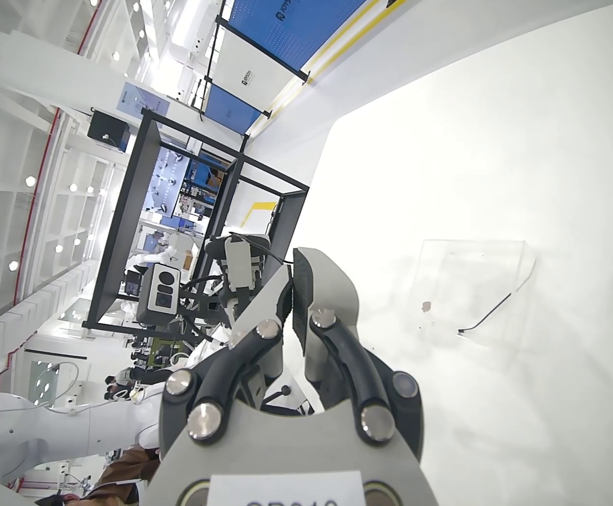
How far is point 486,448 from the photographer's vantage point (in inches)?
7.88

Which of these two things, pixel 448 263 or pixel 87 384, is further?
pixel 87 384

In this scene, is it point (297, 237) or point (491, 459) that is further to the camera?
point (297, 237)

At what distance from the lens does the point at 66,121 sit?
301.0 centimetres

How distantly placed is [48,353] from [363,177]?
477.4 cm

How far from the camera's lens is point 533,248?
0.209 m

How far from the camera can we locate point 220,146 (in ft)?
2.733

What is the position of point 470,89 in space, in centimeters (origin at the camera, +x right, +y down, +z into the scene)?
(22.6, -22.4, 30.1)

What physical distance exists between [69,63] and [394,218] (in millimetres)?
4068

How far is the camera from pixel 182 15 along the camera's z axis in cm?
375.5

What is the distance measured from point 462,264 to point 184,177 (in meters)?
3.400

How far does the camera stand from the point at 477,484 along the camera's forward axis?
0.645 ft

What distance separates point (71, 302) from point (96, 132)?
320.5 centimetres

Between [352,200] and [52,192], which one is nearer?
[352,200]

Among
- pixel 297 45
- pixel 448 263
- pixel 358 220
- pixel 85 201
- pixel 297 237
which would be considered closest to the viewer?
pixel 448 263

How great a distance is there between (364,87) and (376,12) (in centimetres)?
82.0

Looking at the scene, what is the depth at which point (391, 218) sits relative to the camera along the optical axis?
1.211 ft

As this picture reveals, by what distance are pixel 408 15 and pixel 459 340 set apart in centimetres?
212.1

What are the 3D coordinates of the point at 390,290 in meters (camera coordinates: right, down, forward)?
(0.118, 0.054, 0.339)

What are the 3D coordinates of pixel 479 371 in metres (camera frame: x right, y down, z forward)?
(0.167, 0.115, 0.224)

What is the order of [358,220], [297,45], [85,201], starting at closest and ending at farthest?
[358,220] < [297,45] < [85,201]

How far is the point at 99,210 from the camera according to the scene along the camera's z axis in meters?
4.027

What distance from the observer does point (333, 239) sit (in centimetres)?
48.5
